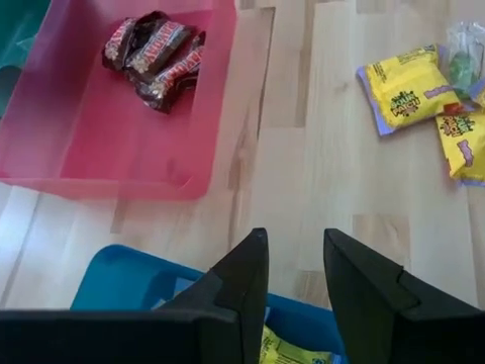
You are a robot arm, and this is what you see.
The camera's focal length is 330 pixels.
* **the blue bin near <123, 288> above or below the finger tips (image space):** below
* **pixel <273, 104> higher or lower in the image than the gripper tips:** higher
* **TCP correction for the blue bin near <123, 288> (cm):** left by 12.0 and down by 10.4
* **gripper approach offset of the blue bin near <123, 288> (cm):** 11.1
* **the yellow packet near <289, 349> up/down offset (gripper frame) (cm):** down by 12.5
